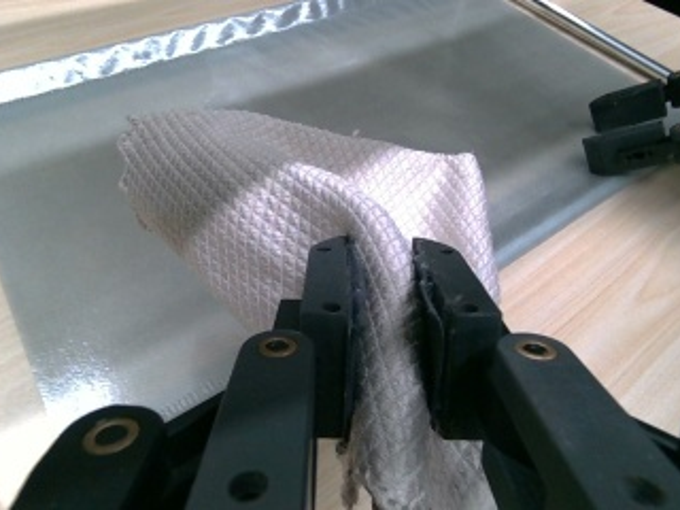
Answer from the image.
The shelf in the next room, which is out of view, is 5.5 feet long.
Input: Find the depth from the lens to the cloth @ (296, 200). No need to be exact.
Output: Somewhere near 5 inches.
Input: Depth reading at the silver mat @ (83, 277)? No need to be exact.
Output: Depth: 8 inches.
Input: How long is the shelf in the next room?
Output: 5.5 feet
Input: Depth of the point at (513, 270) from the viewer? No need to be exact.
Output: Somewhere near 9 inches.
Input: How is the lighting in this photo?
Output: Bright, with some glare and shadows
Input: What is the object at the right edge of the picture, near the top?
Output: It looks like the black jaws of another gripper.
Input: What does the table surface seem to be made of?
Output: Light wood or wood-look laminate
